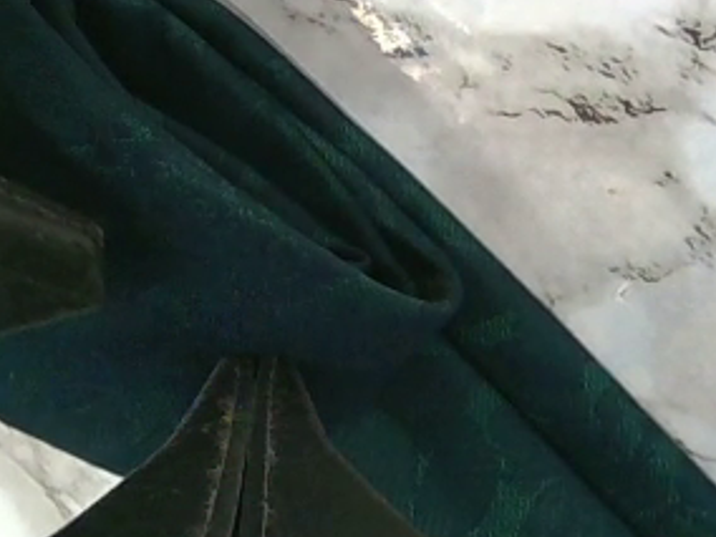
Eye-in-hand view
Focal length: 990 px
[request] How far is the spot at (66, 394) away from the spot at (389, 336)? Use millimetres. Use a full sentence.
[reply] The real-world distance between the spot at (66, 394) and the spot at (389, 336) is approximately 48 millimeters.
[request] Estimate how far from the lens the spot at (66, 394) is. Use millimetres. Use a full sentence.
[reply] The camera is separated from the spot at (66, 394) by 144 millimeters.
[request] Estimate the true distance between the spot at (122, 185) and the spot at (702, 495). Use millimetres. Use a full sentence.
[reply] The spot at (122, 185) and the spot at (702, 495) sit about 105 millimeters from each other.
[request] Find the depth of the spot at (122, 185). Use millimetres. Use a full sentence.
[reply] The spot at (122, 185) lies at roughly 129 millimeters from the camera.
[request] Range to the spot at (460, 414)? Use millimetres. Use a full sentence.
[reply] The distance between the camera and the spot at (460, 414) comes out to 161 millimeters.
